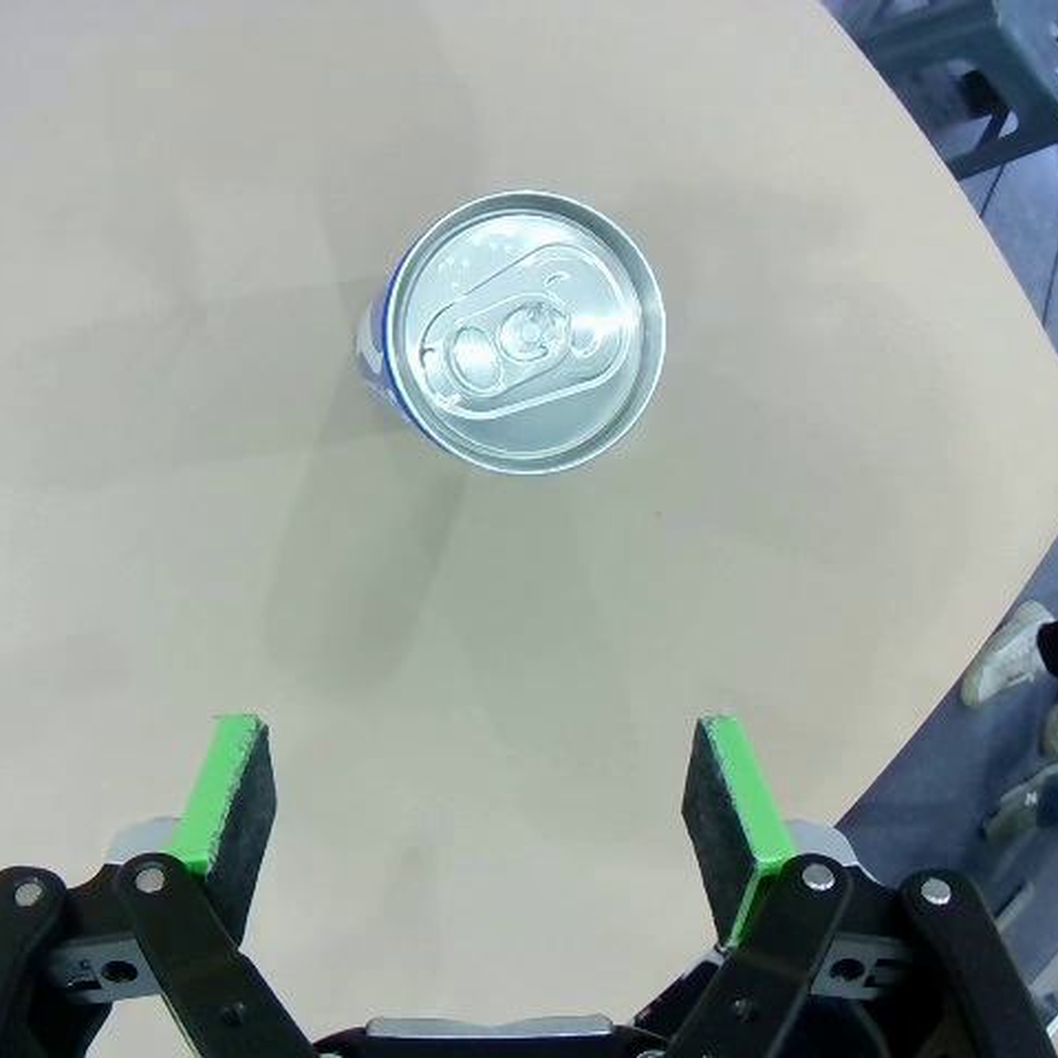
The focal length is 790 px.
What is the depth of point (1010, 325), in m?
0.312
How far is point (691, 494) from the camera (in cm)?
29.5
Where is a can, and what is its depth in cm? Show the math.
Position in the image: (512, 336)
Edge pixels: (411, 247), (638, 418)
Span in pixels = sqrt((638 - 411)**2 + (418 - 247)**2) = 284 px
Physical span ~ 5.3 cm
Depth = focal length * physical span / span in pixels = 790 * 5.3 / 284 = 14.7 cm
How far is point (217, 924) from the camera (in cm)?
8.2
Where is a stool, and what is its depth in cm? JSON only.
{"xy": [1041, 54], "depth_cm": 77.1}
